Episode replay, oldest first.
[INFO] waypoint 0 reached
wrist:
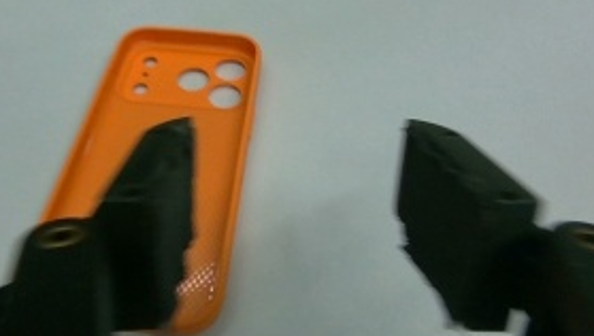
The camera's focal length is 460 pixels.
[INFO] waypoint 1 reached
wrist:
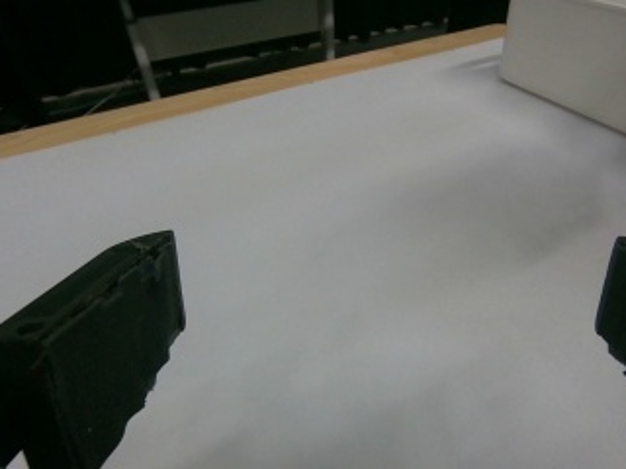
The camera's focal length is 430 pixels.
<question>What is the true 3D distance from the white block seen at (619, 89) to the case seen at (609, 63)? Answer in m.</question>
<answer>0.023 m</answer>
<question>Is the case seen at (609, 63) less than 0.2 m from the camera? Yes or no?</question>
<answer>no</answer>
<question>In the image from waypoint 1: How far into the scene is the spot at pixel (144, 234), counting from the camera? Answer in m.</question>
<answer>0.287 m</answer>
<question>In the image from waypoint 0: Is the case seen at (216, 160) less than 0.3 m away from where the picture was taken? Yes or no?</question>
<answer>yes</answer>
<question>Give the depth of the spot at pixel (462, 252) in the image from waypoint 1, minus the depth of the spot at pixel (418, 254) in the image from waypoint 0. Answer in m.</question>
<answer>0.156 m</answer>
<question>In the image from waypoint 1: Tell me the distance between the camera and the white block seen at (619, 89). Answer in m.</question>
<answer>0.331 m</answer>
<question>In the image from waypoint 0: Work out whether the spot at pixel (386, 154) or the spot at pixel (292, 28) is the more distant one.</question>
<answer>the spot at pixel (292, 28)</answer>
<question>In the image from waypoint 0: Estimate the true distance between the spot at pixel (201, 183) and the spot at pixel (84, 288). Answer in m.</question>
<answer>0.142 m</answer>
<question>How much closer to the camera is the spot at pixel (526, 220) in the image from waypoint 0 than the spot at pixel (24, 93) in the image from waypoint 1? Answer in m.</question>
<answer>1.324 m</answer>
